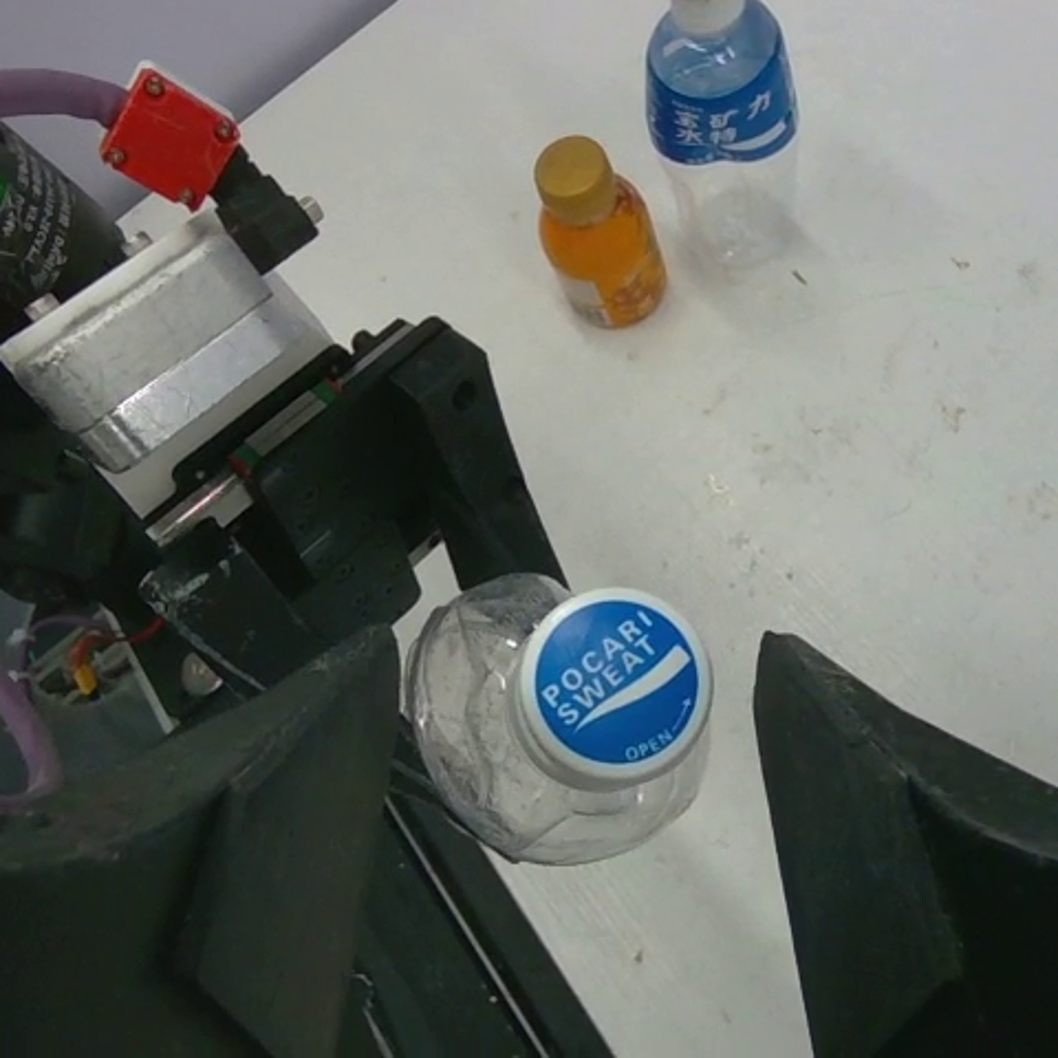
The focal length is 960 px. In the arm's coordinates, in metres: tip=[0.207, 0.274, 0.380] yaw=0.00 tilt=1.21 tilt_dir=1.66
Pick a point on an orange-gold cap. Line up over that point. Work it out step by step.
Orange-gold cap: pixel (576, 186)
Going straight down, the gripper lands at: (573, 644)
Error right in the image: about -0.063 m
Error up in the image: about 0.293 m
Image right, in the arm's axes = (cos(yaw), sin(yaw)) = (cos(0.00), sin(0.00)) = (1.000, 0.000)
Image up, in the arm's axes = (-sin(yaw), cos(yaw)) = (0.000, 1.000)
Move = error right * image right + error up * image up = -0.063 * (1.000, 0.000) + 0.293 * (0.000, 1.000) = (-0.063, 0.293) m
Target = tip + move = (0.207, 0.274) + (-0.063, 0.293) = (0.144, 0.567) m
Distance to move = sqrt((-0.063)^2 + 0.293^2) = 0.300 m
Lined up to begin with (within 0.02 m)? 0.300 >= 0.02, so no
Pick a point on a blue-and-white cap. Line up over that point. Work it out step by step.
Blue-and-white cap: pixel (616, 662)
Going straight down, the gripper lands at: (573, 644)
Error right in the image: about 0.008 m
Error up in the image: about -0.004 m
Image right, in the arm's axes = (cos(yaw), sin(yaw)) = (cos(0.00), sin(0.00)) = (1.000, 0.000)
Image up, in the arm's axes = (-sin(yaw), cos(yaw)) = (0.000, 1.000)
Move = error right * image right + error up * image up = 0.008 * (1.000, 0.000) + (-0.004) * (0.000, 1.000) = (0.008, -0.004) m
Target = tip + move = (0.207, 0.274) + (0.008, -0.004) = (0.215, 0.270) m
Distance to move = sqrt(0.008^2 + (-0.004)^2) = 0.009 m
Lined up to begin with (within 0.02 m)? 0.009 < 0.02, so yes
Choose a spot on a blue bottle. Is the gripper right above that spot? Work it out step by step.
Blue bottle: pixel (719, 82)
Going straight down, the gripper lands at: (573, 644)
Error right in the image: about 0.016 m
Error up in the image: about 0.300 m
Image right, in the arm's axes = (cos(yaw), sin(yaw)) = (cos(0.00), sin(0.00)) = (1.000, 0.000)
Image up, in the arm's axes = (-sin(yaw), cos(yaw)) = (0.000, 1.000)
Move = error right * image right + error up * image up = 0.016 * (1.000, 0.000) + 0.300 * (0.000, 1.000) = (0.016, 0.300) m
Target = tip + move = (0.207, 0.274) + (0.016, 0.300) = (0.223, 0.574) m
Distance to move = sqrt(0.016^2 + 0.300^2) = 0.300 m
Lined up (within 0.02 m)? 0.300 >= 0.02, so no
